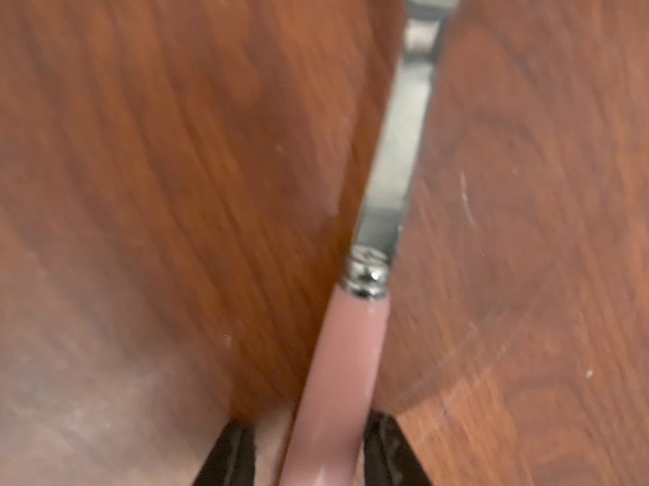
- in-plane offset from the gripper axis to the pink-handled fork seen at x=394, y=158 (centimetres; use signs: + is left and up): -1.3, 5.7
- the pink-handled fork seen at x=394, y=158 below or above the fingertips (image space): above
